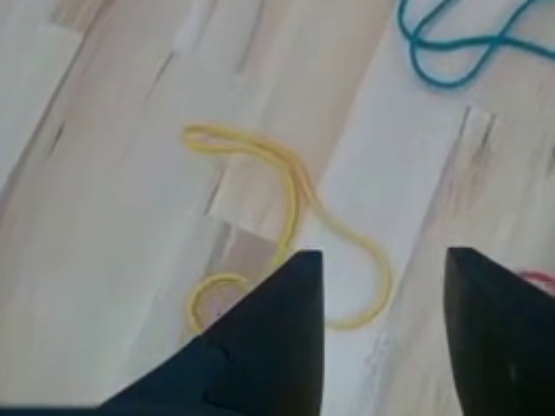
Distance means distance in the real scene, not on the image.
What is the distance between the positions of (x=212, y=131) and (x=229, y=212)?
0.04 metres

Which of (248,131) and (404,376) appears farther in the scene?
(248,131)

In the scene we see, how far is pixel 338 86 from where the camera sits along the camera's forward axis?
0.932 ft

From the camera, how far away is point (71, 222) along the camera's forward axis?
0.983ft

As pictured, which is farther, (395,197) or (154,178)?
(154,178)

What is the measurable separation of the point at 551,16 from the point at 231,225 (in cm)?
15.5

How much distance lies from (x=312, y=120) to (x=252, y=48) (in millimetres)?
45

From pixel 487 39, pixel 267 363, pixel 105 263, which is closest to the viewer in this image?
pixel 267 363

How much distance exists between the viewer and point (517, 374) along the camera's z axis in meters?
0.08

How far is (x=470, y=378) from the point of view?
0.09 m

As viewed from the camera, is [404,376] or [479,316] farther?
[404,376]

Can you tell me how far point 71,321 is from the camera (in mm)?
289

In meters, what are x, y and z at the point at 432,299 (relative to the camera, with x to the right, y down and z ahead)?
(0.057, 0.034, 0.254)

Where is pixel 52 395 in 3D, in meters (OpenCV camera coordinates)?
(-0.088, 0.073, 0.283)

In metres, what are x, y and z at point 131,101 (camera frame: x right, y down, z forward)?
(-0.064, -0.047, 0.307)

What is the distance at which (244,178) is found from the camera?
28.5 centimetres

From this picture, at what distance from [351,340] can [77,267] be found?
0.385 feet

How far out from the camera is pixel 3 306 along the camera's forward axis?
29.8 cm

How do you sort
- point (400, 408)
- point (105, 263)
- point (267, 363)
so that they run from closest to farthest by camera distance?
point (267, 363) < point (400, 408) < point (105, 263)

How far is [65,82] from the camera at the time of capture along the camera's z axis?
31.8 cm

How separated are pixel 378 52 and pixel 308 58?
0.03 meters

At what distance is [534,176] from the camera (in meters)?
0.26

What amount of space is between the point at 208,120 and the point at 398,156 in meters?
0.08
